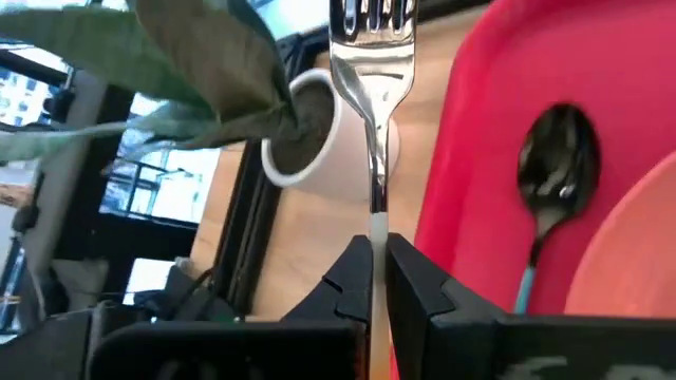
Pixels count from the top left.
**Question:** How much distance separates the camera from the spot at pixel (111,98)? I need it in inches.
**Answer:** 23.3in.

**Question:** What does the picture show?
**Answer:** A black gripper holds a metal fork near a red tray with a spoon on it, with a potted plant and windows nearby.

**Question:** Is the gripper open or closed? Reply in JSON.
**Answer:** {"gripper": "closed"}

**Question:** Give the depth of the teal-handled spoon at (551,170) relative to the camera. I need it in inches.
**Answer:** 7.4in.

**Question:** How far from the camera would you say the spot at pixel (102,97) is? I need it in inches.
**Answer:** 23.0in.

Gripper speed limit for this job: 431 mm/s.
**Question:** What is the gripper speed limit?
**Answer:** 431 mm/s

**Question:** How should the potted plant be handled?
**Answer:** Lift by the pot, not the leaves.

